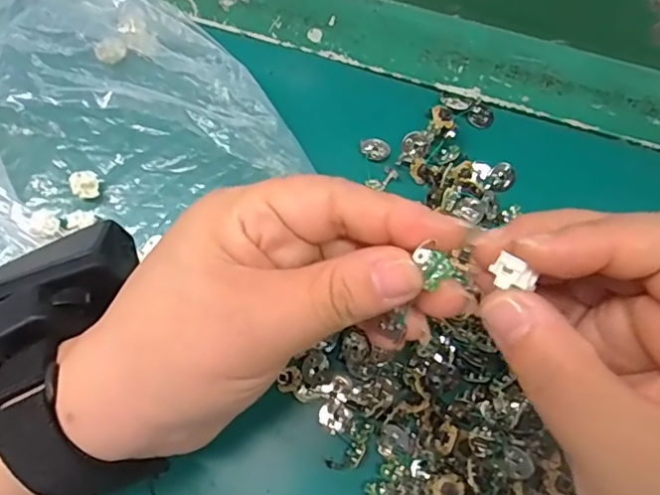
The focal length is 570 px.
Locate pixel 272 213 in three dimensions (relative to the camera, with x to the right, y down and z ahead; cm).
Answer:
(-1.7, -1.0, 17.3)

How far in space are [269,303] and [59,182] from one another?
0.194 m

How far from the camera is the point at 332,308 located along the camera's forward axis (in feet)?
0.556

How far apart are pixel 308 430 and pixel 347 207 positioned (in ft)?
0.618

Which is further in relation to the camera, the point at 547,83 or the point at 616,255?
the point at 547,83

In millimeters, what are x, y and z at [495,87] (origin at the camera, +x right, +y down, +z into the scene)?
(93, -89, 321)

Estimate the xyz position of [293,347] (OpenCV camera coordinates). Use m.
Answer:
(-0.011, 0.029, 0.169)

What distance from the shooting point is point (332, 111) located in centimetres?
31.6

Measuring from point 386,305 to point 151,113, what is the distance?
211mm

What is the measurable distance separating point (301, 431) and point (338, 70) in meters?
0.205

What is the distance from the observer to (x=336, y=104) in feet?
1.043

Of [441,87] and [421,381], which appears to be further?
[441,87]

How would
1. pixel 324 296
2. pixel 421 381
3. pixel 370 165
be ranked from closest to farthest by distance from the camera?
1. pixel 324 296
2. pixel 421 381
3. pixel 370 165

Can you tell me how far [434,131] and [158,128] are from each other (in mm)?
152

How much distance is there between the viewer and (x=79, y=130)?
312 millimetres

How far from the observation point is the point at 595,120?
315mm

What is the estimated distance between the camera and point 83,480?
0.605ft

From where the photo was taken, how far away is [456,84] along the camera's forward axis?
0.321 metres

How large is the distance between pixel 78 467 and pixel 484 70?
278mm

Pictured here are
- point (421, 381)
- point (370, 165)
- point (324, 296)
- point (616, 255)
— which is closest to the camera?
point (616, 255)

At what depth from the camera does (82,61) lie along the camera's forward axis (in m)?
0.244

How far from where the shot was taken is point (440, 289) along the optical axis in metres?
0.175
